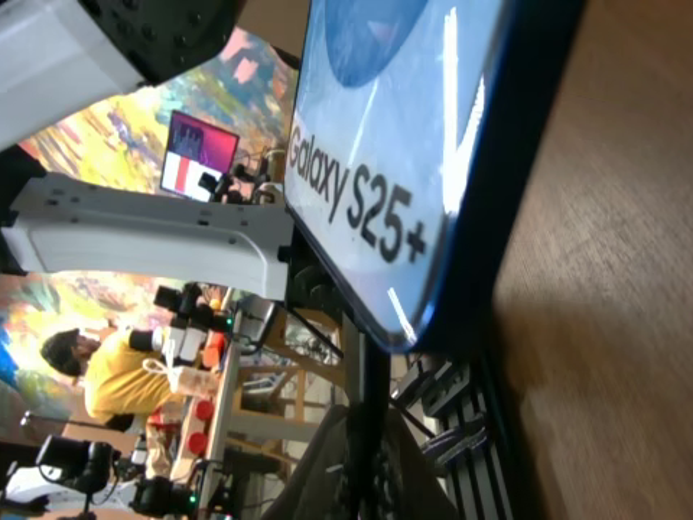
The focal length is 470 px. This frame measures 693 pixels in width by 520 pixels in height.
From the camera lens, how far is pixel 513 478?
298 mm

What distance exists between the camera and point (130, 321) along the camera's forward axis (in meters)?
3.370

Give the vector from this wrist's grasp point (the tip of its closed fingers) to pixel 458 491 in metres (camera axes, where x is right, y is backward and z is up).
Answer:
(0.076, -0.238, -0.133)

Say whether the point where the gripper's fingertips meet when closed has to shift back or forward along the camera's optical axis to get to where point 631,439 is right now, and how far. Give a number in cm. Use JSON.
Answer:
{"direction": "forward", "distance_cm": 14.7}

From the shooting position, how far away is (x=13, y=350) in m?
3.488

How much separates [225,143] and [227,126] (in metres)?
0.108

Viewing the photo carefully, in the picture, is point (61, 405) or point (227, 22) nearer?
point (227, 22)

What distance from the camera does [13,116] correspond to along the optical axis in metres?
0.267

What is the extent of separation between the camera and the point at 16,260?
1.161 ft

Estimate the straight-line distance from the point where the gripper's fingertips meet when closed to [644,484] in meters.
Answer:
0.214

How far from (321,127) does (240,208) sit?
296 mm

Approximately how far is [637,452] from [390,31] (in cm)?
26.4

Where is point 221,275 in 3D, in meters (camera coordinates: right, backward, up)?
(-0.096, -0.367, -0.012)

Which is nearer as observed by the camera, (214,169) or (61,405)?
(214,169)

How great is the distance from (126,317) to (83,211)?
10.887ft

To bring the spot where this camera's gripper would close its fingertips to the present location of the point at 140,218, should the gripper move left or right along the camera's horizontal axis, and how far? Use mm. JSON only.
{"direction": "left", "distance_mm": 154}

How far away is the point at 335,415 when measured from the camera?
0.285ft

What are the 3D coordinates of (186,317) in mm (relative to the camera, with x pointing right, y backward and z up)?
(-516, -1556, -186)

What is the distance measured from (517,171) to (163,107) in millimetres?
2664

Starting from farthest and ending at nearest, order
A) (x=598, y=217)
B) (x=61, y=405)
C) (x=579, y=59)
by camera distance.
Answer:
(x=61, y=405) > (x=579, y=59) > (x=598, y=217)

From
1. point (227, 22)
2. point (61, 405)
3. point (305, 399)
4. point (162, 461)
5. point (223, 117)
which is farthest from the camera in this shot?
point (61, 405)

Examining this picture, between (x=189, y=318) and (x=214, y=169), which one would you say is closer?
(x=189, y=318)

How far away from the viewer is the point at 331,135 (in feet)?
0.258

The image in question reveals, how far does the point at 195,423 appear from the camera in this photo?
1428 mm

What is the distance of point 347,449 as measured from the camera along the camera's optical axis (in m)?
0.073

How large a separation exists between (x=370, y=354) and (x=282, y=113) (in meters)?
2.497

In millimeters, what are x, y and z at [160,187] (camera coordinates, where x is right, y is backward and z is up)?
(-978, -2534, 386)
